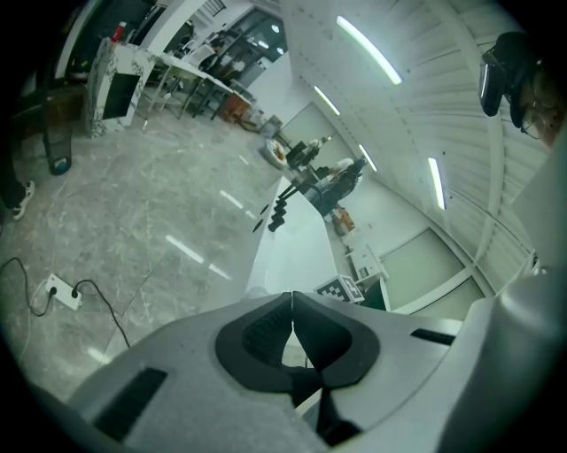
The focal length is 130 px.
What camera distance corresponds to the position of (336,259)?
313.5 centimetres

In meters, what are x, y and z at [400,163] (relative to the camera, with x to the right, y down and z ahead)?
(3.187, -1.793, 2.875)

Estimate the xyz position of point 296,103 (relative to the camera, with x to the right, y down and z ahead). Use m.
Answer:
(0.388, -5.134, 4.407)

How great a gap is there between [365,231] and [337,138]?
4.12m

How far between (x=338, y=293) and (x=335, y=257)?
3209 millimetres

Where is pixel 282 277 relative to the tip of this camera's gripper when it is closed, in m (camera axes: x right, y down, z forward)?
(-0.051, 0.405, 1.061)

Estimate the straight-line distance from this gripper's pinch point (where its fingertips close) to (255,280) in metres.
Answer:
0.38

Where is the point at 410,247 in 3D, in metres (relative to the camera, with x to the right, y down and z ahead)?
(3.340, 0.550, 2.847)

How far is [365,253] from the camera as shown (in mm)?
3325

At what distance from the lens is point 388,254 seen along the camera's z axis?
10.645 ft

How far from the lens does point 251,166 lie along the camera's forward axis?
92.80 inches

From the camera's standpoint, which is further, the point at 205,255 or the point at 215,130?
the point at 215,130

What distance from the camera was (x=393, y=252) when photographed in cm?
315.3

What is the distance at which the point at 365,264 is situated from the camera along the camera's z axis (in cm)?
312.3

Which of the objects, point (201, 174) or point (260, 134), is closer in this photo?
point (201, 174)

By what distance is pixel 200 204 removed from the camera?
42.88 inches

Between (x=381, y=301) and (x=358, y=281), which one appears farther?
(x=358, y=281)

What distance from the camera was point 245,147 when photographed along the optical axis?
2778 millimetres

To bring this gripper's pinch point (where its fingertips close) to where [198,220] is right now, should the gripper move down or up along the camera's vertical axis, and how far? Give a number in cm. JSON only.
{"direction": "up", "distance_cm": 10.6}

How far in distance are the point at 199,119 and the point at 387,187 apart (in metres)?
6.27

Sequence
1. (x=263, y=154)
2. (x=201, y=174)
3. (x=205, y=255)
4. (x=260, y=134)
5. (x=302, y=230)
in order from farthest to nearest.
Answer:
(x=260, y=134) → (x=263, y=154) → (x=302, y=230) → (x=201, y=174) → (x=205, y=255)

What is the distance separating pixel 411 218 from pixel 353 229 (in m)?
1.92

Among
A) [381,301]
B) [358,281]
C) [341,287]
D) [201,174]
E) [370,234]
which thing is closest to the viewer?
[341,287]

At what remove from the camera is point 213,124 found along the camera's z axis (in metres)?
2.22

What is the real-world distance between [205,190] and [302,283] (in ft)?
4.32

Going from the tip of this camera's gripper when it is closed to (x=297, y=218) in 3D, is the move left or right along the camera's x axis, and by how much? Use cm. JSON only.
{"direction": "right", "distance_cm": 11.8}

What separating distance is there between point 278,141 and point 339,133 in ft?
8.75
